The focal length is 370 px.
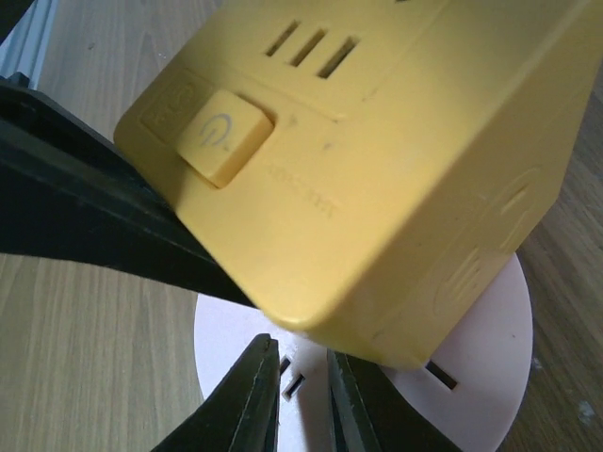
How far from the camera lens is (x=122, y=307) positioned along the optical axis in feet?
0.60

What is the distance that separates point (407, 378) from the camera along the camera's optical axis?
0.09 meters

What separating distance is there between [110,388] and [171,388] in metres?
0.04

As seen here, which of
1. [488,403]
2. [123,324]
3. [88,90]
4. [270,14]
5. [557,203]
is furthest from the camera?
[88,90]

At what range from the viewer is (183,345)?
0.16m

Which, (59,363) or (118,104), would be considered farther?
(118,104)

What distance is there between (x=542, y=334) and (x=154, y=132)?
0.12m

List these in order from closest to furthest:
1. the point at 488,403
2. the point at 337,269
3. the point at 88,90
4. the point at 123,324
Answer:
1. the point at 337,269
2. the point at 488,403
3. the point at 123,324
4. the point at 88,90

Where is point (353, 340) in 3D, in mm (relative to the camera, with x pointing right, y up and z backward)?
(6, -14, -46)

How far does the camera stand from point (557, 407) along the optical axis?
102 millimetres

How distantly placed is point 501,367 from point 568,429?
39 mm

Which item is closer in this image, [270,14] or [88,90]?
[270,14]

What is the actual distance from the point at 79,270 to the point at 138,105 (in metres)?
0.18

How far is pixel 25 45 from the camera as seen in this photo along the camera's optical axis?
415 mm

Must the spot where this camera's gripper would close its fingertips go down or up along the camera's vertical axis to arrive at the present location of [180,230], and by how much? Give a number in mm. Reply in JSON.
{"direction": "up", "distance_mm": 32}

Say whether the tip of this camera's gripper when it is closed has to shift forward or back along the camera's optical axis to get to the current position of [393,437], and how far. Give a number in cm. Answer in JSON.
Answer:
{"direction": "back", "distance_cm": 4.5}

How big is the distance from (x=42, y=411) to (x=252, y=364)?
0.17 meters

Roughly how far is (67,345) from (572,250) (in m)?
0.23

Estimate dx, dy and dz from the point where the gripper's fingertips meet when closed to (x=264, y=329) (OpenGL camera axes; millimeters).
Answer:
(-12, 2, -17)

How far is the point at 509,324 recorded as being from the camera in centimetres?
8.6

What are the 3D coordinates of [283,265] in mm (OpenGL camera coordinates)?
(-2, -4, -41)

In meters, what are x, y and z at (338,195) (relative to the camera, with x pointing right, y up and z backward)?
(0.004, 0.004, -0.041)

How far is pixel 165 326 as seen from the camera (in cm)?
16.8

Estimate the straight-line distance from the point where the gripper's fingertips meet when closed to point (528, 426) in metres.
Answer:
0.07

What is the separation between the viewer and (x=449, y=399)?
0.281 ft

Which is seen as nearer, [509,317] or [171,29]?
[509,317]

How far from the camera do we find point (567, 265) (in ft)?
0.38
